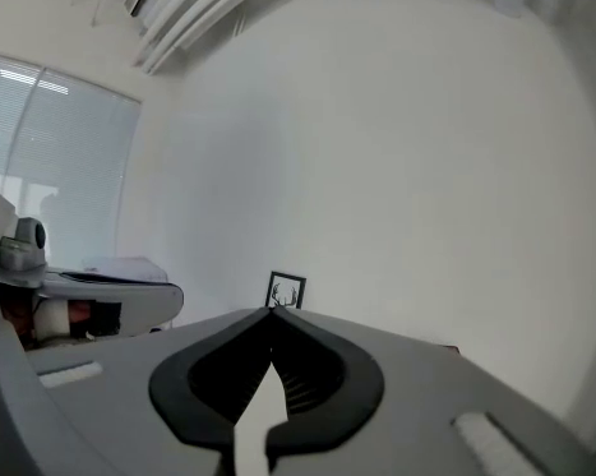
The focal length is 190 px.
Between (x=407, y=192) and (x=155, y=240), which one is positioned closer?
(x=407, y=192)

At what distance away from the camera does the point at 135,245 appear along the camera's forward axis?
1.495m

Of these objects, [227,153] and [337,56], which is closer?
[337,56]

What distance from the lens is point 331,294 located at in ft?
2.235

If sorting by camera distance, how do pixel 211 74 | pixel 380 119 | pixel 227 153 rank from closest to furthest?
pixel 380 119, pixel 227 153, pixel 211 74

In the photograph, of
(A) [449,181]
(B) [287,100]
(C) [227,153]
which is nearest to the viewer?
(A) [449,181]

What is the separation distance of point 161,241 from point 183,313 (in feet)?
2.004

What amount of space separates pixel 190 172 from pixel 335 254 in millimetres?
1100

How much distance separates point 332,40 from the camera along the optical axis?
63.2 centimetres

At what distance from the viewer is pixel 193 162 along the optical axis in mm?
1134

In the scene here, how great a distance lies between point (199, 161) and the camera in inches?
43.07

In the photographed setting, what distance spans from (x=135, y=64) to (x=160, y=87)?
387 mm

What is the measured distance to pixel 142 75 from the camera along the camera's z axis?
3.935ft

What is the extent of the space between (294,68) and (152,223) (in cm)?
166.1

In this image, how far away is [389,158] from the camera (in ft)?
1.893

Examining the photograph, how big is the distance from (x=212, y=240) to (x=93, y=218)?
1361 mm

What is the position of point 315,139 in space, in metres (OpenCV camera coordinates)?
(0.078, -0.385, 0.702)

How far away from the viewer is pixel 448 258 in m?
0.504

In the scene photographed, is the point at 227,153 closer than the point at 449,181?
No

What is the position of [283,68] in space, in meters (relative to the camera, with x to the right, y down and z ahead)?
(-0.048, -0.871, 0.769)

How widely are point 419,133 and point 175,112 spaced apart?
1979mm

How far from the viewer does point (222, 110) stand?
100.1cm

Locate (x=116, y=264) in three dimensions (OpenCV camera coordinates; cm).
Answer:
(-142.2, 26.3, 115.1)
